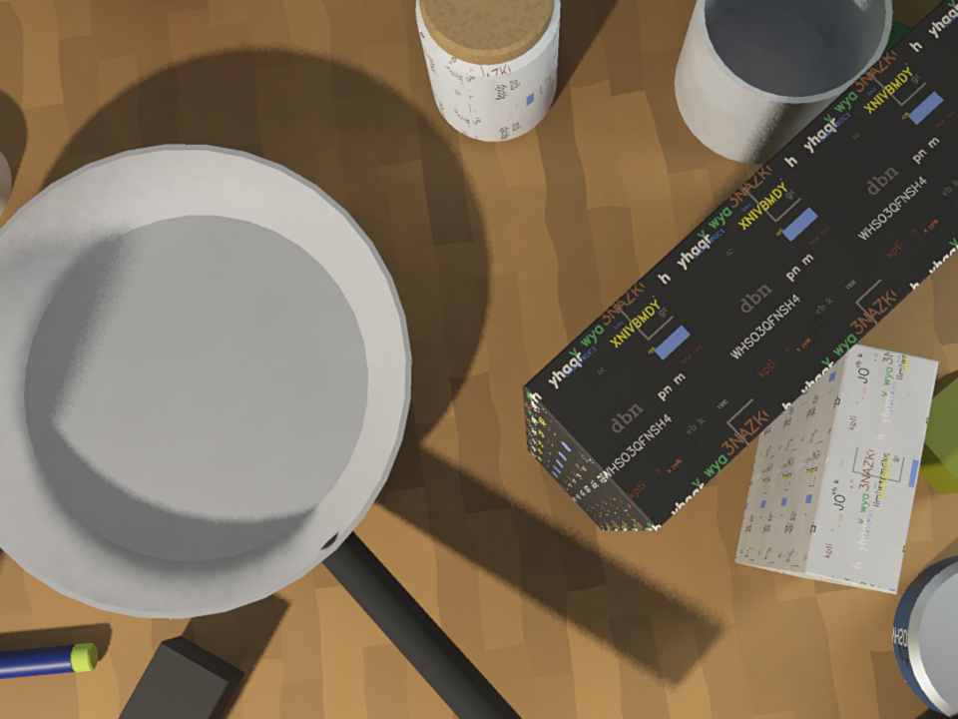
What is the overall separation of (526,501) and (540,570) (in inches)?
1.43

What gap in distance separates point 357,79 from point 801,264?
382mm

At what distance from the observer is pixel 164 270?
680mm

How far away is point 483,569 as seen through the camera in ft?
2.150

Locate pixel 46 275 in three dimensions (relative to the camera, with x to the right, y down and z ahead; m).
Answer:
(-0.232, -0.045, 0.672)

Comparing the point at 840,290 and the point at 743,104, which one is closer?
the point at 840,290

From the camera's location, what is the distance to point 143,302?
0.678 meters

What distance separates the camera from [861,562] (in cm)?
48.1

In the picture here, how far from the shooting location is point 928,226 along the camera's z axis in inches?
14.65

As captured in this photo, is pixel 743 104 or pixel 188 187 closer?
pixel 743 104

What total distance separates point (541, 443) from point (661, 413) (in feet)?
0.490

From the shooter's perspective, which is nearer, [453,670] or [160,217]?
[453,670]

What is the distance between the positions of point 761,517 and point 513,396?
5.74 inches

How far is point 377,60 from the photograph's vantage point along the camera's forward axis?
0.695 meters

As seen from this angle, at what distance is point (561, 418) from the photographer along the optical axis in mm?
369

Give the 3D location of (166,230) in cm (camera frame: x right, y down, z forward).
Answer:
(-17.0, -7.0, 68.3)

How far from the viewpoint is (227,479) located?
66.3cm
